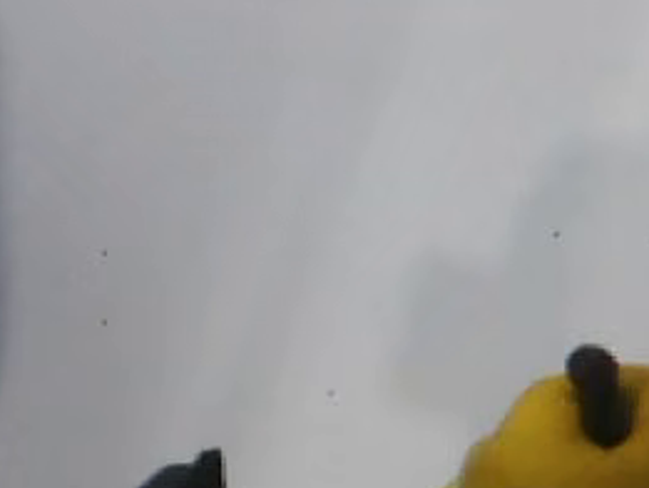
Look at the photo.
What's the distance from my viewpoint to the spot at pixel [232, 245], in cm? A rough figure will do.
26 cm
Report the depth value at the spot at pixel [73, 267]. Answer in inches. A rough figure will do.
11 in
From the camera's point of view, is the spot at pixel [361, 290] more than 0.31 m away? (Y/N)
N
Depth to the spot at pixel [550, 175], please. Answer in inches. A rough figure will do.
9 in
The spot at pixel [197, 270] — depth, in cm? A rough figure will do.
26 cm
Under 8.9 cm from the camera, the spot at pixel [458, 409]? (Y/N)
N
